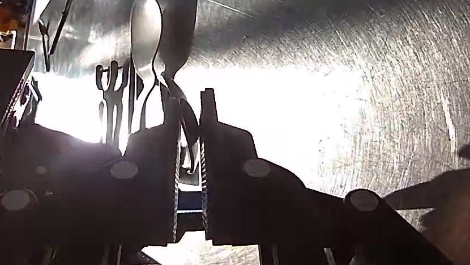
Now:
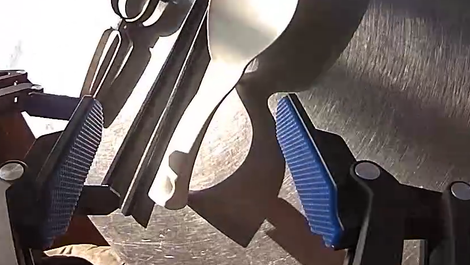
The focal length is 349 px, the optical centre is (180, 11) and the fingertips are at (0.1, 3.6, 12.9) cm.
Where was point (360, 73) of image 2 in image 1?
[208, 28]
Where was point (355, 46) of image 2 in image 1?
[201, 17]
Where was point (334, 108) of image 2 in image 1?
[205, 57]
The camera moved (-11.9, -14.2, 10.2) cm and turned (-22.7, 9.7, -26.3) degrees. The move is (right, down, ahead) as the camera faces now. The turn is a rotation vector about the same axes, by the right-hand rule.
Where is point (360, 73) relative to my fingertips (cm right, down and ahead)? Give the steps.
Match in image 1: (208, 28)
Lens distortion: too large to triangulate
Depth by eye: about 19.1 cm
Right of the camera: about 11.1 cm
Down from the camera: about 3.8 cm
From the fingertips = (right, down, depth) - fingertips = (11.1, 3.8, 19.1) - (0.1, 3.6, 12.9) = (11.0, 0.2, 6.2) cm
Would the fingertips close on that exact spot? no
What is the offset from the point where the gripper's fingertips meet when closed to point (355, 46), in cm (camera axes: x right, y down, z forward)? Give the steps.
Match in image 1: (201, 17)
Lens distortion: too large to triangulate
Depth by eye: about 19.8 cm
Right of the camera: about 10.9 cm
Down from the camera: about 2.2 cm
From the fingertips = (right, down, depth) - fingertips = (10.9, 2.2, 19.8) - (0.1, 3.6, 12.9) = (10.8, -1.4, 6.9) cm
Would the fingertips close on that exact spot? no
